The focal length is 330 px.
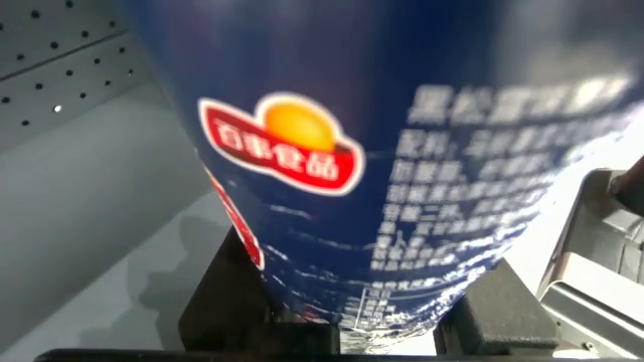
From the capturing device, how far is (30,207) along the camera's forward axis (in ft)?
0.773

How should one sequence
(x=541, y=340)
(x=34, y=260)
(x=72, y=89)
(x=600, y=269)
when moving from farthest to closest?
(x=600, y=269), (x=72, y=89), (x=34, y=260), (x=541, y=340)

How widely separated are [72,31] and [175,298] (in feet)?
0.750

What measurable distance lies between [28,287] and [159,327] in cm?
8.6

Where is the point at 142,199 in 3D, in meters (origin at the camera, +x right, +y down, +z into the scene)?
(-0.138, 0.011, 0.254)

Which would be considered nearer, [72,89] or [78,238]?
[78,238]

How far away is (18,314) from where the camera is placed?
0.637ft

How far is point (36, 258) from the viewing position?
0.704 feet

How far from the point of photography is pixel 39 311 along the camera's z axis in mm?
197

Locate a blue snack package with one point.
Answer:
(403, 171)

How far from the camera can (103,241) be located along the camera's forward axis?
9.04 inches

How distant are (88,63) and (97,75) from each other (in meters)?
0.014

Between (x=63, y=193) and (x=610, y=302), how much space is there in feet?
1.652

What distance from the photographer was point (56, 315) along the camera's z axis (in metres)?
0.200

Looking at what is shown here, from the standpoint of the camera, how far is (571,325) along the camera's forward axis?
13.31 inches

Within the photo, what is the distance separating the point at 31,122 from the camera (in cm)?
27.0

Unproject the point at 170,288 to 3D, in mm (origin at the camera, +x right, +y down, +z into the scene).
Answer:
(-100, 69, 218)

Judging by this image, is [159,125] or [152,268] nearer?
[152,268]
